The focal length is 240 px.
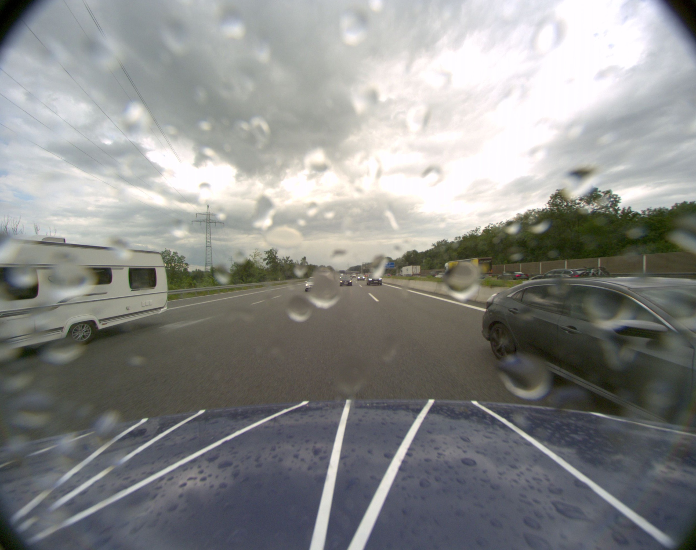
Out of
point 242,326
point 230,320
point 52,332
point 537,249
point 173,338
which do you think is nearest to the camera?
point 52,332

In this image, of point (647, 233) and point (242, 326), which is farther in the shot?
point (647, 233)

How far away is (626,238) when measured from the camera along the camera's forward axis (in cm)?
3433

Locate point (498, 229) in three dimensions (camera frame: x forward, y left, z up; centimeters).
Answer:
(5801, -3533, 1141)

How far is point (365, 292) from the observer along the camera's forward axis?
22269mm

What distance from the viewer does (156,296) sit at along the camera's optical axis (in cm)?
826

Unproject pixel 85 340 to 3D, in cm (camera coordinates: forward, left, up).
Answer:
(605, 653, -155)

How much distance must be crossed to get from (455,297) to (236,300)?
14.9m

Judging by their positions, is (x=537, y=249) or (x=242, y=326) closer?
(x=242, y=326)

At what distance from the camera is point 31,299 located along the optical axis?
5.12 m

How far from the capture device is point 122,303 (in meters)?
7.05

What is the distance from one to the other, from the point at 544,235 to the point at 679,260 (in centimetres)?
2954

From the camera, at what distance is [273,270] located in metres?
79.4

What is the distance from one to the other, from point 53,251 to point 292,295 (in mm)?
15506

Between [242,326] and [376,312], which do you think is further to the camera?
[376,312]

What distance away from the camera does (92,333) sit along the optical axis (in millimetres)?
6227

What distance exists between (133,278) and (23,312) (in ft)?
8.47

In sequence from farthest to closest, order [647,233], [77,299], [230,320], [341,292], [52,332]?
1. [647,233]
2. [341,292]
3. [230,320]
4. [77,299]
5. [52,332]

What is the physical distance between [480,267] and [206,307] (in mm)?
44724

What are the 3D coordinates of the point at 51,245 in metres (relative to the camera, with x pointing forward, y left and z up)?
(6.09, 7.42, 0.79)

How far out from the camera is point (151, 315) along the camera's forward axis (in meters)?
8.08

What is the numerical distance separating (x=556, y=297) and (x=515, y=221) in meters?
69.0

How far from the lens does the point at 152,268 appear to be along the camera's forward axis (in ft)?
26.8
